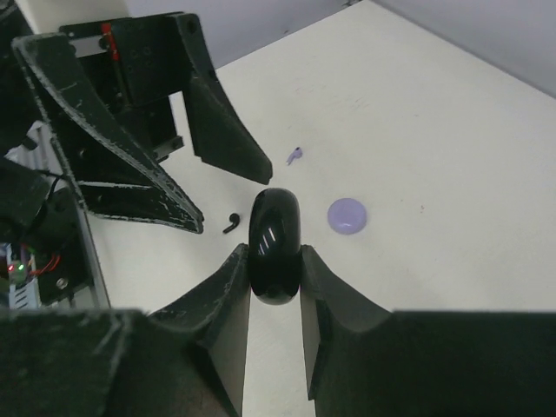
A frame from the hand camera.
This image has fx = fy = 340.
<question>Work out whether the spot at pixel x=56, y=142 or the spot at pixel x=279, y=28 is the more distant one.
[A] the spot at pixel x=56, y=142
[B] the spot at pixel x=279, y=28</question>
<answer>[B]</answer>
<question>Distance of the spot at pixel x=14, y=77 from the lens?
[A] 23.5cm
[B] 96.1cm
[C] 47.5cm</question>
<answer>[A]</answer>
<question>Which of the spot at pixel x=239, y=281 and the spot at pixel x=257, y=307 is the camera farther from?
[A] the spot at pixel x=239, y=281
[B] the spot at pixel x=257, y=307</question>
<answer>[B]</answer>
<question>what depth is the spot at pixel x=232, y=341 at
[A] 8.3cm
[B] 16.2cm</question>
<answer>[A]</answer>
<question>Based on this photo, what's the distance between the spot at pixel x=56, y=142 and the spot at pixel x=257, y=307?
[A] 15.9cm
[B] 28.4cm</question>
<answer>[B]</answer>
